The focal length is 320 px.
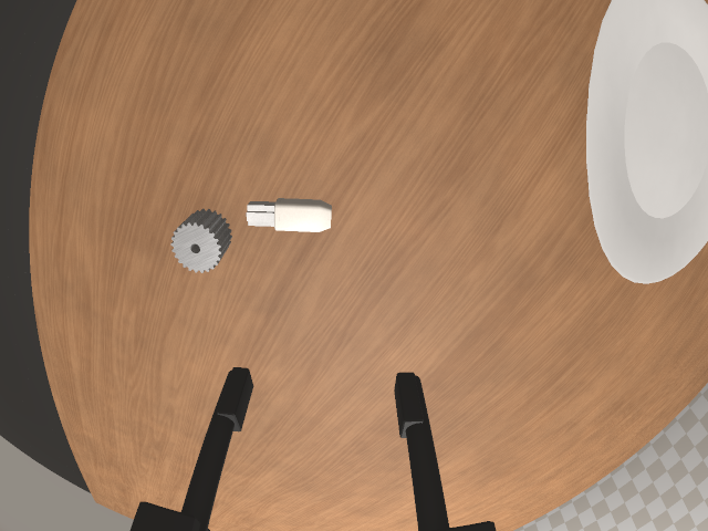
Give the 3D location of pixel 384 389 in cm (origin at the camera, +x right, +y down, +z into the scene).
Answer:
(2.5, 10.1, 24.8)

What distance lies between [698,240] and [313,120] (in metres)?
0.351

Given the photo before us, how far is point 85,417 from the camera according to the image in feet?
0.899

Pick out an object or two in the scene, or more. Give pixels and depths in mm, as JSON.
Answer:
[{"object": "gear", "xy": [204, 235], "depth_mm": 152}, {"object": "plate", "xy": [649, 136], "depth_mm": 148}, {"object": "plug", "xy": [290, 215], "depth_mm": 160}]

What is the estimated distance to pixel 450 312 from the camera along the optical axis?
212 mm

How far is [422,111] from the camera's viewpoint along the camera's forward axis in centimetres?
14.9

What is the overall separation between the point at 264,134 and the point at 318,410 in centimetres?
22.0

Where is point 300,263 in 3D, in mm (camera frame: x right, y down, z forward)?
(-31, -1, 187)

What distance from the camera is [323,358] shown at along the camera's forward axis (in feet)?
0.742

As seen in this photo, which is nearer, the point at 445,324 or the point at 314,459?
the point at 445,324

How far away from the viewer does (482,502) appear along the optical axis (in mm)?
449

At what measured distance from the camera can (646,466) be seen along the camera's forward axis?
0.466 m

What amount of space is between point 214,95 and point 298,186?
67mm

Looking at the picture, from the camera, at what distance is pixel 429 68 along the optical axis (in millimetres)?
138

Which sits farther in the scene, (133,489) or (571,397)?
(133,489)

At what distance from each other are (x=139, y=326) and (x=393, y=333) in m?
0.190

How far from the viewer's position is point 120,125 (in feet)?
0.450

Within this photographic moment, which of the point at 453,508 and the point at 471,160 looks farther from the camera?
the point at 453,508
